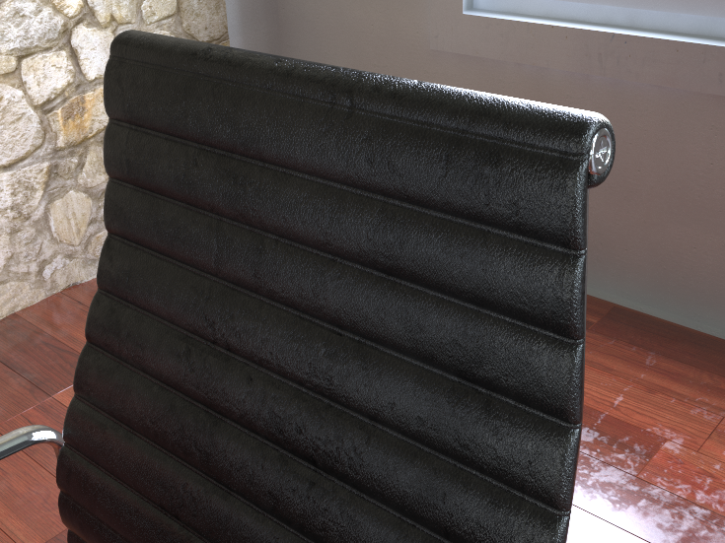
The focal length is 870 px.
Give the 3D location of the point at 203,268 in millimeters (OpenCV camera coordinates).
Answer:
(-123, -2, 678)

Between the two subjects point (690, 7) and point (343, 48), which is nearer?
point (690, 7)

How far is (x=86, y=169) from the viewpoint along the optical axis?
7.85 ft

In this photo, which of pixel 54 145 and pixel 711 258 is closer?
pixel 711 258

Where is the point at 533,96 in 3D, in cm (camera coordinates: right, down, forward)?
(45, -46, 229)

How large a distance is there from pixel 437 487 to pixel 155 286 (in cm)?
29

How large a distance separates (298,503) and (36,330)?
183cm

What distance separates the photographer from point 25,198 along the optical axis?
90.0 inches

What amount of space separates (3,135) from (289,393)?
6.00ft

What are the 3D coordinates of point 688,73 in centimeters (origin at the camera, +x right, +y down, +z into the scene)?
(75, -46, 199)

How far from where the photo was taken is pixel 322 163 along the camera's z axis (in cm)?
56

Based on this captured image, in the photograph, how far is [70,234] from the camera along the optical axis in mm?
2424

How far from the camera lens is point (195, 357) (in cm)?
69

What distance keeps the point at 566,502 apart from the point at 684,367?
1647 millimetres

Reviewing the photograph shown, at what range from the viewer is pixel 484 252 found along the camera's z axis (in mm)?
502

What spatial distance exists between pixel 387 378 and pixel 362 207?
0.11 m

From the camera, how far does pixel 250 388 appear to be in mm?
655

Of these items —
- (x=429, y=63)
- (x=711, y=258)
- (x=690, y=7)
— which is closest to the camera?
(x=690, y=7)

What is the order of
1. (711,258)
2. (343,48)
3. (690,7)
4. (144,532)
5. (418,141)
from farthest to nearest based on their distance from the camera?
1. (343,48)
2. (711,258)
3. (690,7)
4. (144,532)
5. (418,141)

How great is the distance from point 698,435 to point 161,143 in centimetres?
149

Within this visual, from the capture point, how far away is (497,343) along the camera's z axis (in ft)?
1.69

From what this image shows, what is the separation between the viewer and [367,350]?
588 mm

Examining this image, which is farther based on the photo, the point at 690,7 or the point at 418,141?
the point at 690,7
